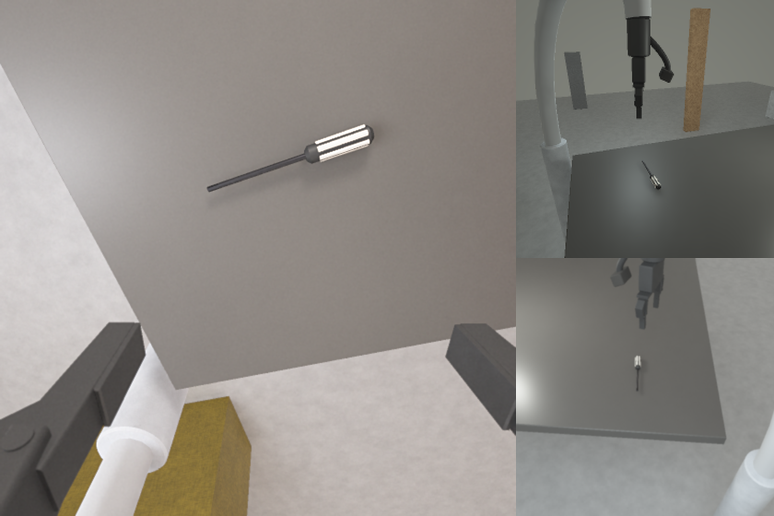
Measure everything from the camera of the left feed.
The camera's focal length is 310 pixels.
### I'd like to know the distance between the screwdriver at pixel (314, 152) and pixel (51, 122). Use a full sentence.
From the screwdriver at pixel (314, 152) to pixel (51, 122) it is 213 mm.

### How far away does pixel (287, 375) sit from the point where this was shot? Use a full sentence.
Measured from the camera, pixel (287, 375) is 1379 mm away.

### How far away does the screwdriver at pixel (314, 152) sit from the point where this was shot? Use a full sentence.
The image puts the screwdriver at pixel (314, 152) at a depth of 240 mm.

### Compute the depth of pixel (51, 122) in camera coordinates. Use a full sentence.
The depth of pixel (51, 122) is 254 mm.

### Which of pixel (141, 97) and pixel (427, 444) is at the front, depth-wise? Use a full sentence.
Comparing pixel (141, 97) with pixel (427, 444), the nearer to the camera is pixel (141, 97).

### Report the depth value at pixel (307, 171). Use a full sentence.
In this image, the depth of pixel (307, 171) is roughly 260 mm.

